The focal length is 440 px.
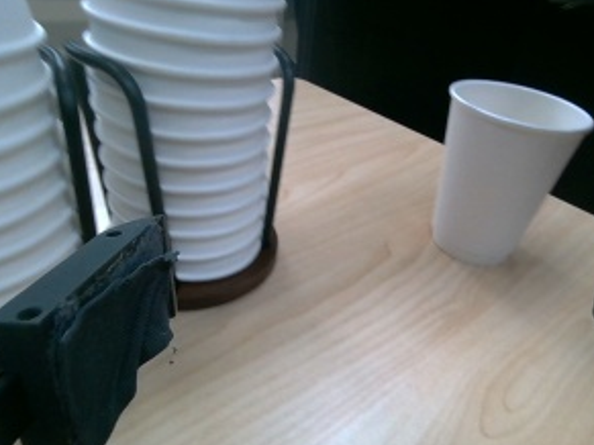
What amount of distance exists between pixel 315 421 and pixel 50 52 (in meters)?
0.186

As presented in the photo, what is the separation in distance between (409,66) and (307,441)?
1.231m

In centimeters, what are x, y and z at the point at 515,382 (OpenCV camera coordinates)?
(11.5, 8.5, 22.3)

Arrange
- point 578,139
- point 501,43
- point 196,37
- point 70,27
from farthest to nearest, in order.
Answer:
1. point 70,27
2. point 501,43
3. point 578,139
4. point 196,37

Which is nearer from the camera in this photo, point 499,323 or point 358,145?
point 499,323

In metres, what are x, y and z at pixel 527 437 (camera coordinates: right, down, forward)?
(0.108, 0.101, 0.197)

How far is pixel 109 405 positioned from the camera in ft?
0.245

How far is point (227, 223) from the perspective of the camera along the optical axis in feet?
0.791

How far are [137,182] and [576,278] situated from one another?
0.963 feet

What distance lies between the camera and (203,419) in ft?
0.651

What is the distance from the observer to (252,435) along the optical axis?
193 millimetres

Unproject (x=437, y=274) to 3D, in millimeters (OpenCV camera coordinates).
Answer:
(96, 35, 293)

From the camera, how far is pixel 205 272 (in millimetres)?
251

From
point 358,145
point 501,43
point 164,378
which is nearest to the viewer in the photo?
point 164,378

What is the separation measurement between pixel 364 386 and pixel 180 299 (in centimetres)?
10.7

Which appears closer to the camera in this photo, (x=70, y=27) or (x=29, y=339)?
(x=29, y=339)

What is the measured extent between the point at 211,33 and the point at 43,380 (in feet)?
0.507

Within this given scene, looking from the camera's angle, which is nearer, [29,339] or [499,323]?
[29,339]

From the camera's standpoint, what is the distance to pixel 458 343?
0.797 feet

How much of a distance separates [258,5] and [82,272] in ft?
0.499

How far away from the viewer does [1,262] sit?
0.556 ft

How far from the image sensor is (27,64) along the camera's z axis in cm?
15.8

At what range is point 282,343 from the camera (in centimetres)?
23.6
